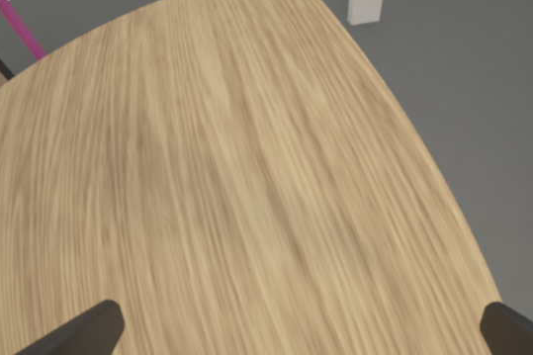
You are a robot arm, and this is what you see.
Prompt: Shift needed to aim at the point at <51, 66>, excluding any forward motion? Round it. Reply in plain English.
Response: Before approaching the point at <51, 66>, the arm must first move 7 inches left and 4 inches up.

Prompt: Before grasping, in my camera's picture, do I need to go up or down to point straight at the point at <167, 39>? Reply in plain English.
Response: In the camera picture, the jaws need to travel toward the point at <167, 39> by going up.

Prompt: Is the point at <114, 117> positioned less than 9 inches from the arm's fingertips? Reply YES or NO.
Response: YES.

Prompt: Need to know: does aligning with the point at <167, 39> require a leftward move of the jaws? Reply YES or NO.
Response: YES.

